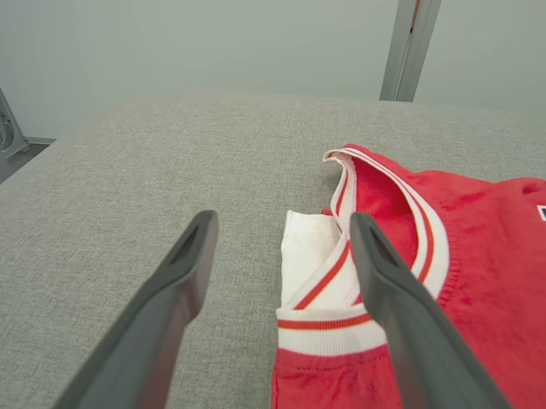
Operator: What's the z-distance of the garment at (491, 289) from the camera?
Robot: The distance from the camera to the garment at (491, 289) is 15.5 centimetres.
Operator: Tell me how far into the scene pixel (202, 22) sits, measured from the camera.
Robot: The estimated depth of pixel (202, 22) from the camera is 68.3 centimetres.
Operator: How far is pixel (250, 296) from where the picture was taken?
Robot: The range from the camera to pixel (250, 296) is 18.9 centimetres.
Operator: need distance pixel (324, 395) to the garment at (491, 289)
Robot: Taking depth into account, pixel (324, 395) and the garment at (491, 289) are 9.5 centimetres apart.
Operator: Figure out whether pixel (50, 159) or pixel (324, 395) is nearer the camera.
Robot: In this photo, of pixel (324, 395) and pixel (50, 159), the one closer to the camera is pixel (324, 395).
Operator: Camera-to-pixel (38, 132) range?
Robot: Pixel (38, 132) has a depth from the camera of 91.8 centimetres.
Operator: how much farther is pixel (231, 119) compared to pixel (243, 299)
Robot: The front-to-back separation from pixel (243, 299) back to pixel (231, 119) is 17.1 centimetres.
